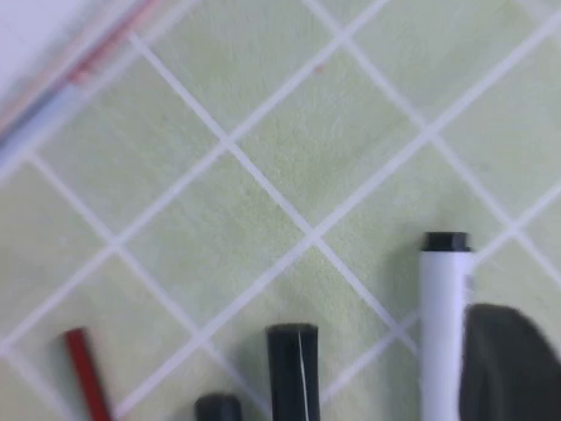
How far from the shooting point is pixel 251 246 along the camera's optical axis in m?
0.238

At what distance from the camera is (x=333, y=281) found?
0.785 feet

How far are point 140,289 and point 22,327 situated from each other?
0.039m

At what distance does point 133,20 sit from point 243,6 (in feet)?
0.111

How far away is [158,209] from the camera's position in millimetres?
237

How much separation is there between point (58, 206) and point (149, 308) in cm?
4.3

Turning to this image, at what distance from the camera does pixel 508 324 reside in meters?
0.114

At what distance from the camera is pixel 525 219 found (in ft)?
0.784

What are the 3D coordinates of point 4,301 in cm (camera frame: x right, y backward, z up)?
(-8.6, -23.9, -2.9)

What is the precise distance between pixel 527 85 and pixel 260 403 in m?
0.129

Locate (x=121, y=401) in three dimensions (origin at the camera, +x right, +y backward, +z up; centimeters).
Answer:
(-5.0, -24.1, -6.0)

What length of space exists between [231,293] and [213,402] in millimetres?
34

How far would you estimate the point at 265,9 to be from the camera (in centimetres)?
23.1

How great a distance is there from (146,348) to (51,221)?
5.0cm

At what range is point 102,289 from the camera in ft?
0.783

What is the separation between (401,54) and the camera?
234 mm

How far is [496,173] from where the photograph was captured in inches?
9.36

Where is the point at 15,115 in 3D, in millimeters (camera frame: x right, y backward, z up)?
(-81, -233, 29)
